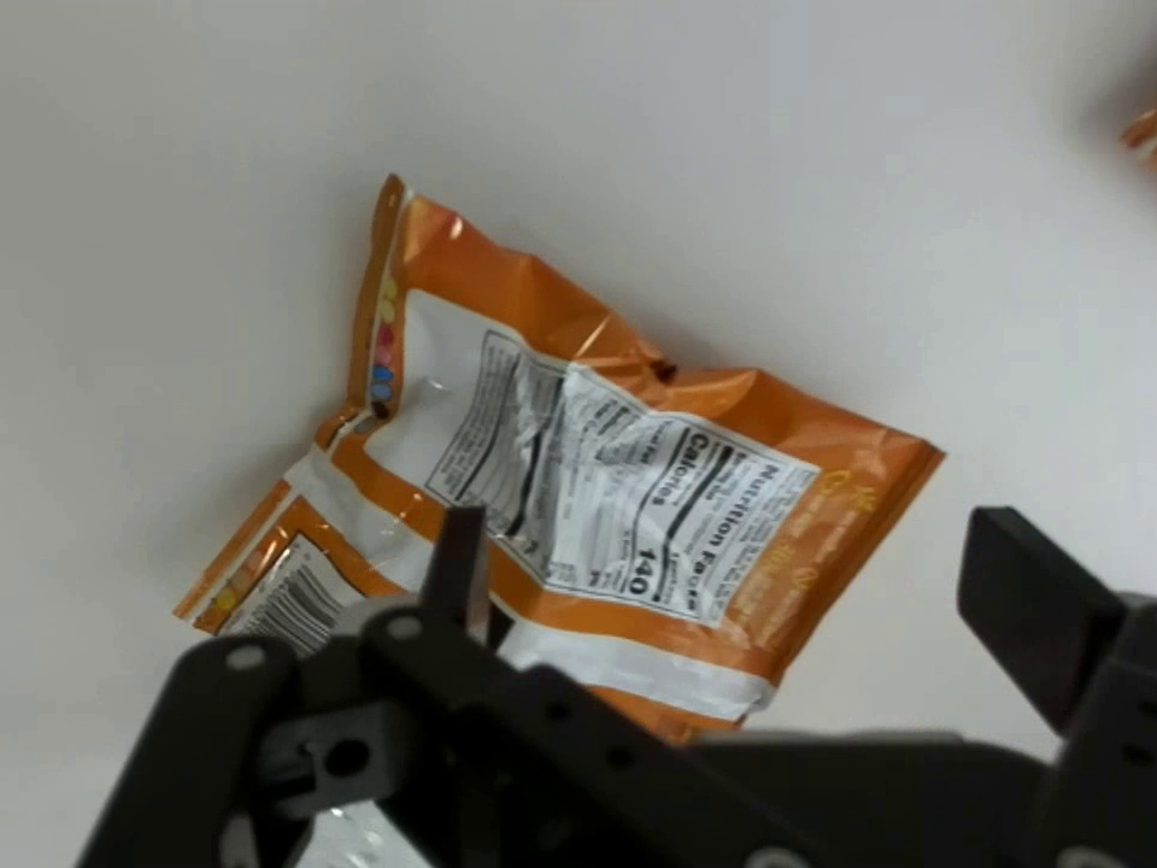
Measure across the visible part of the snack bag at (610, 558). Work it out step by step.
True size ≈ 14.3 cm
Opposite edges: (329, 418), (795, 650)
Size in the image = √((795 - 329)² + (650 - 418)²) = 521 px
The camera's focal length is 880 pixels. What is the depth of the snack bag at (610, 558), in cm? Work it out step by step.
Distance = focal length · true size / size in the image = 880 · 14.3 / 521 = 24.2 cm
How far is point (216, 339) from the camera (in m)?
0.232
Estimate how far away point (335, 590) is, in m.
0.226
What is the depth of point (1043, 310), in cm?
23.3
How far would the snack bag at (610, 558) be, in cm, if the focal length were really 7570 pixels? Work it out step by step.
Distance = focal length · true size / size in the image = 7570 · 14.3 / 521 = 207.8 cm
